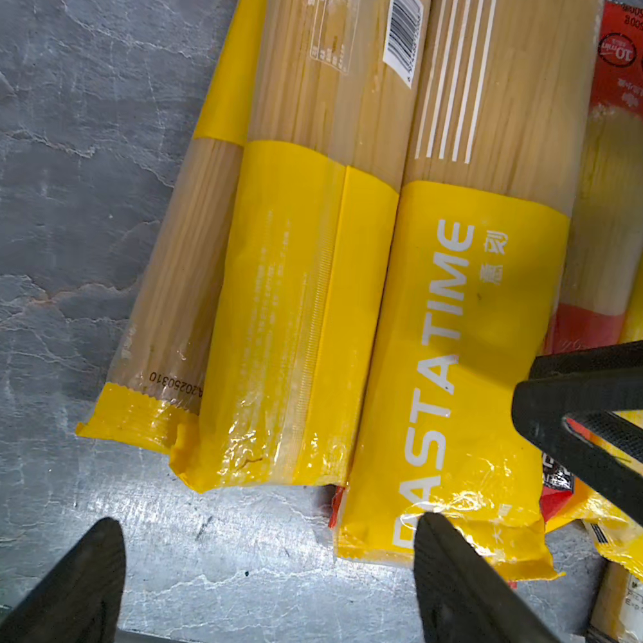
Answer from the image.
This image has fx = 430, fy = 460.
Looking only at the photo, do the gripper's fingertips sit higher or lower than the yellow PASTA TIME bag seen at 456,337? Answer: lower
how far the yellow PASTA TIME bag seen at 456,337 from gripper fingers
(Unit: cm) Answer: 12.4 cm
